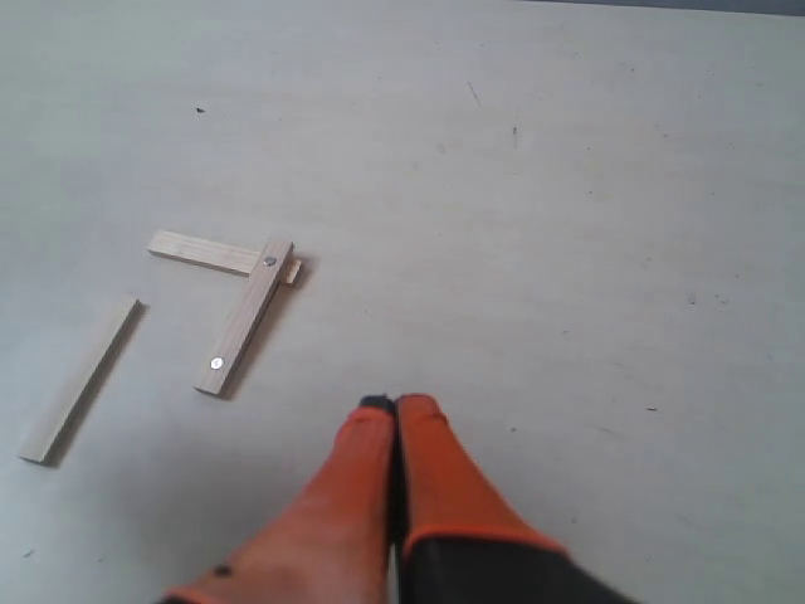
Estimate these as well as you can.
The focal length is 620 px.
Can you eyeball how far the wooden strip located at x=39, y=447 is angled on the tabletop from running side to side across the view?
74 deg
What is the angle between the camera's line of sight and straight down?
34 deg
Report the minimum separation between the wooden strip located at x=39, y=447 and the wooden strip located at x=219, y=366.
0.063 m
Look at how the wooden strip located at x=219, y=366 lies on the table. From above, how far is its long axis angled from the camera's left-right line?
71 deg
